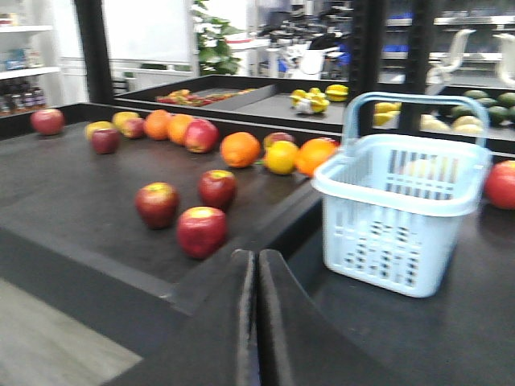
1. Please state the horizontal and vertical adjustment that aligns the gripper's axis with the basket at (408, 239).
Move 194 millimeters to the right and 175 millimeters down.
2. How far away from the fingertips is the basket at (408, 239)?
That's about 424 millimeters.
